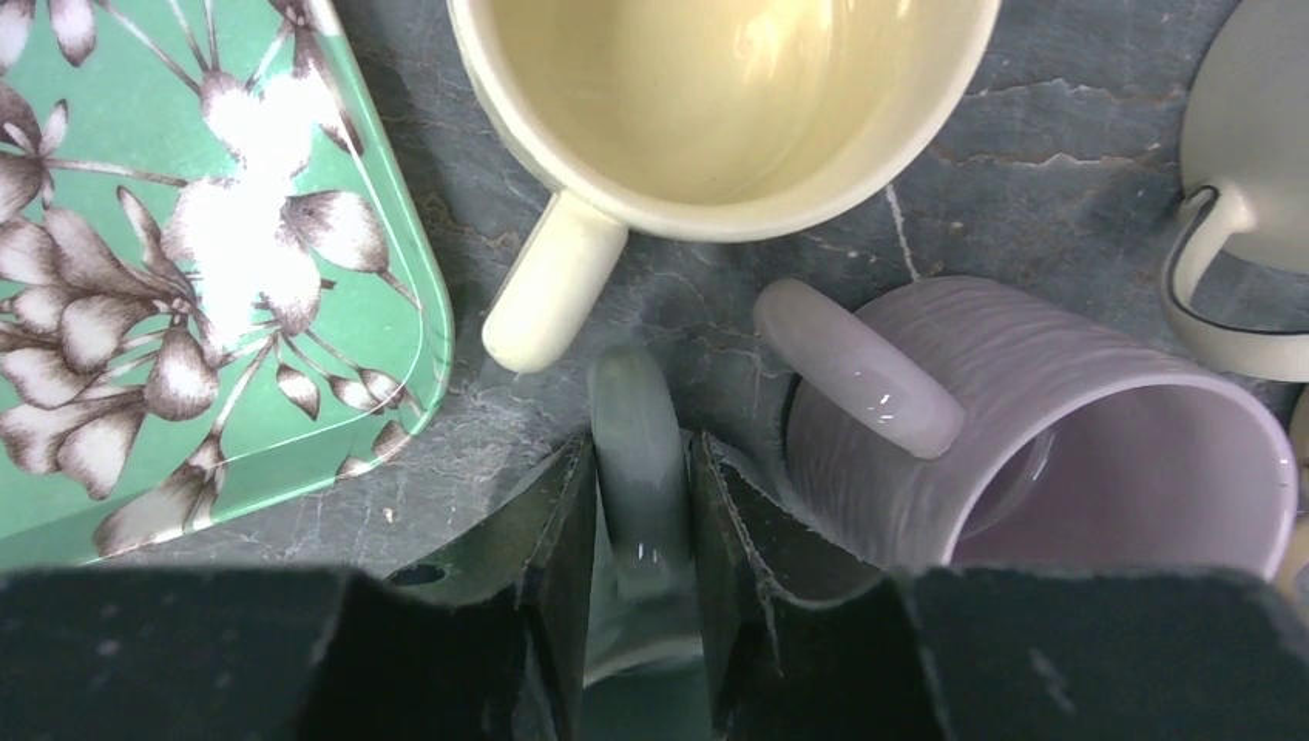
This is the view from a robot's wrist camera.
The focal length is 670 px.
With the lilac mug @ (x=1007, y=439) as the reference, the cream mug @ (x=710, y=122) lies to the left in the picture.
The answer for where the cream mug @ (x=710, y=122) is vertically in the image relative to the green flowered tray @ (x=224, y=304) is up.
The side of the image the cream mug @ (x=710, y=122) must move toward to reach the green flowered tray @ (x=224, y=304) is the left.
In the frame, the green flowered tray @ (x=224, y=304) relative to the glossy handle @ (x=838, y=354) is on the left.
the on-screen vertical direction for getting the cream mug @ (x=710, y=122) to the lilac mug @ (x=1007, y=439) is down
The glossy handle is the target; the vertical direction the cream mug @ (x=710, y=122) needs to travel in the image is down.
